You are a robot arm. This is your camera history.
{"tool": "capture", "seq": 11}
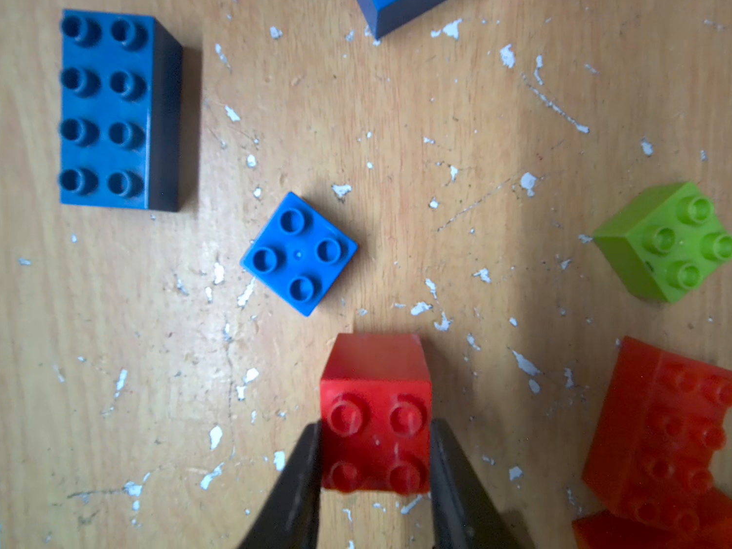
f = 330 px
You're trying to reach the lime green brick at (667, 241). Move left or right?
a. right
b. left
a

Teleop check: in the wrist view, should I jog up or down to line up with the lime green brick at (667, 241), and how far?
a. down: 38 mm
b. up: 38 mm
b

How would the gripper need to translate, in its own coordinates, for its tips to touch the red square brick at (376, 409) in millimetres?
Right: 2 mm, up: 12 mm, back: 0 mm.

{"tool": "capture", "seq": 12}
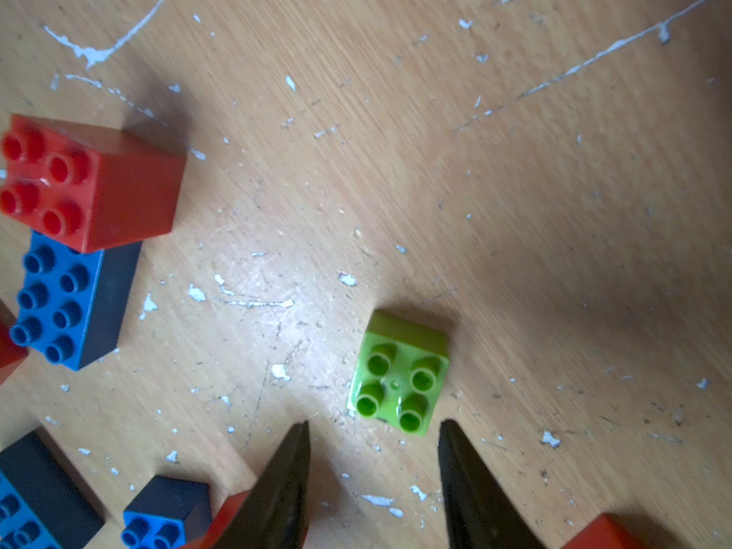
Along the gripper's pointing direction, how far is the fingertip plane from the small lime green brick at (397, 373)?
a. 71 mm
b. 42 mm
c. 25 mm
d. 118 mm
c

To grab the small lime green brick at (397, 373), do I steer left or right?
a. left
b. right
b

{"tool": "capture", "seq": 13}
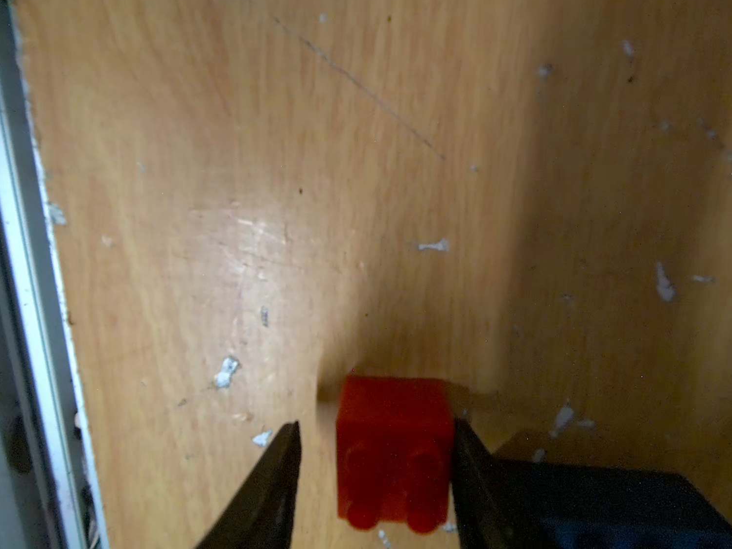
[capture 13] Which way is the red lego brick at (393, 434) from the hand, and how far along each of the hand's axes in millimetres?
Right: 7 mm, up: 7 mm, back: 3 mm.

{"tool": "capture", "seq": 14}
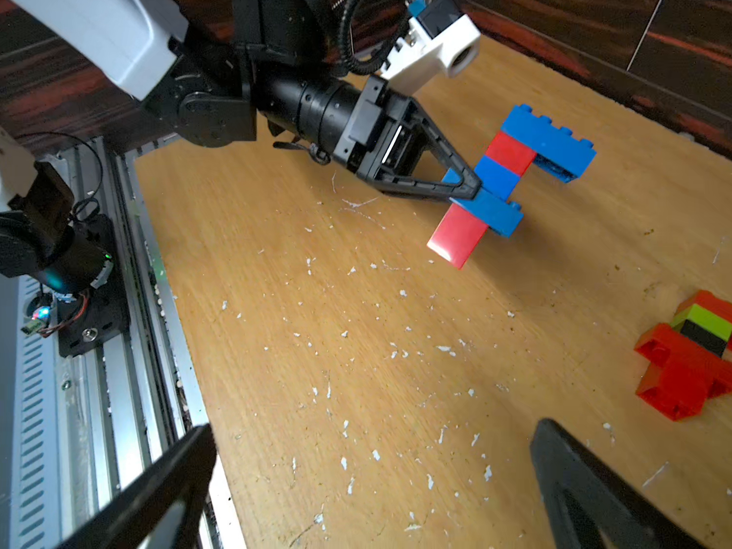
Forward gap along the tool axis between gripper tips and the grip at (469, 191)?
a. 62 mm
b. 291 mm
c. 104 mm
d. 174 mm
d

